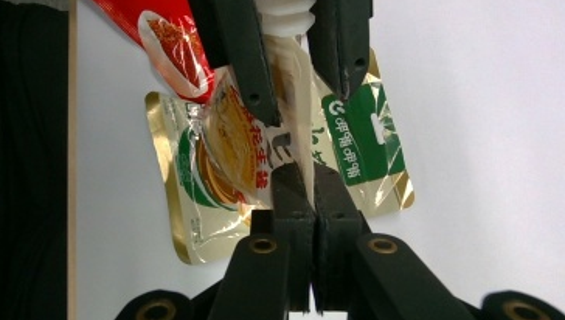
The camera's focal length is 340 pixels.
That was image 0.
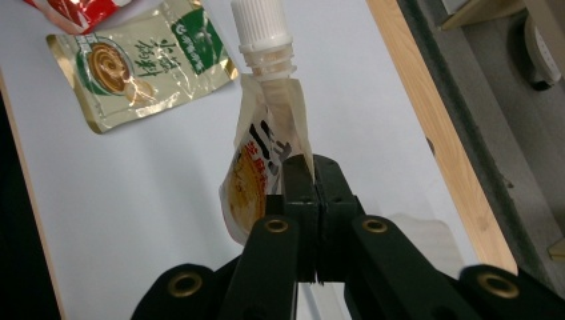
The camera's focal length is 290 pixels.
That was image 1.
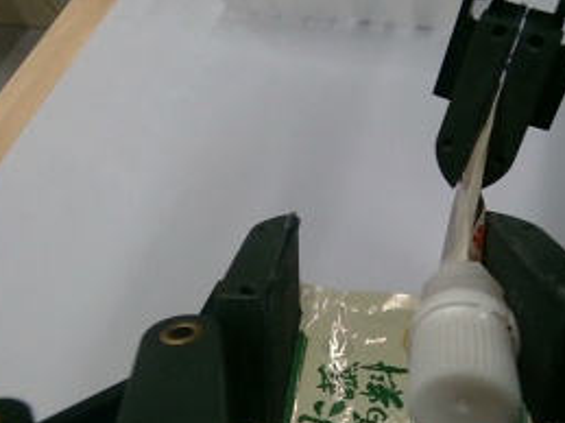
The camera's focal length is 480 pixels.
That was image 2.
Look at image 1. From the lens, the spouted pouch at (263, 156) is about 0.13 m away.
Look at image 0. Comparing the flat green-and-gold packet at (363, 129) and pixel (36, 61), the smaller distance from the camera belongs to the flat green-and-gold packet at (363, 129).
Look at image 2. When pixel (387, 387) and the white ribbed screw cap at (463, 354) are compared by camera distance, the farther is pixel (387, 387).
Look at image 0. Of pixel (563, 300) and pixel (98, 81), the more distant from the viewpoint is pixel (563, 300).
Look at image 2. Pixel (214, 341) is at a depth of 0.07 m.
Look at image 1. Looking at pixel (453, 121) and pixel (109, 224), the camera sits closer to pixel (109, 224).
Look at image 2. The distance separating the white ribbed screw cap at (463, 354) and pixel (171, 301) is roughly 0.26 m.
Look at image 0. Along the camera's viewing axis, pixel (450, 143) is 0.29 m out.
